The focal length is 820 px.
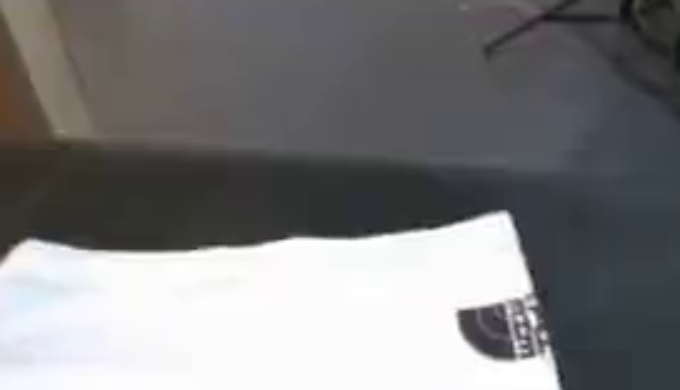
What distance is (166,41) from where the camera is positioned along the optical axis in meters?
2.390

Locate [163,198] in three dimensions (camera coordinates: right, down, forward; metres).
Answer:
(-0.064, 0.002, 0.317)

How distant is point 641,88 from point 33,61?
4.759ft

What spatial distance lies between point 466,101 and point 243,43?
68.1cm

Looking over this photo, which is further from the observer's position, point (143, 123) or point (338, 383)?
point (143, 123)

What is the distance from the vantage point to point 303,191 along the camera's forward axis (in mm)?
313

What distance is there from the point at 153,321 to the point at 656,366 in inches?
5.99

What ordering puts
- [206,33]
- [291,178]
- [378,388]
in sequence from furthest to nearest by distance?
[206,33] → [291,178] → [378,388]

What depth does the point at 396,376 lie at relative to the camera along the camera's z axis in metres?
0.226

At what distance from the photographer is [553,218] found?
11.25 inches

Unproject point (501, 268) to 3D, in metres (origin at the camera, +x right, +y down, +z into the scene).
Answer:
(0.052, 0.024, 0.257)

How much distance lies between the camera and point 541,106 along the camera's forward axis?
1.957 metres

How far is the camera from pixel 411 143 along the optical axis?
1.885 m

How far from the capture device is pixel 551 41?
7.285 feet

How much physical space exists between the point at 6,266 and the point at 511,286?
16.5cm

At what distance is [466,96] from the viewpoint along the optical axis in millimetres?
2032

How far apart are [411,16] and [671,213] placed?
218.7cm

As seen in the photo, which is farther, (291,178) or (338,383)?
(291,178)

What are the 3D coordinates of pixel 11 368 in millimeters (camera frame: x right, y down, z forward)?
(-94, 51, 250)

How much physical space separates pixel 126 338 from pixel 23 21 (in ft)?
2.893

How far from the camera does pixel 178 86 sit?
218.9 centimetres

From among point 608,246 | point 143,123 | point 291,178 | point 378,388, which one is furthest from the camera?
point 143,123

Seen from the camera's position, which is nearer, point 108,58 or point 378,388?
point 378,388
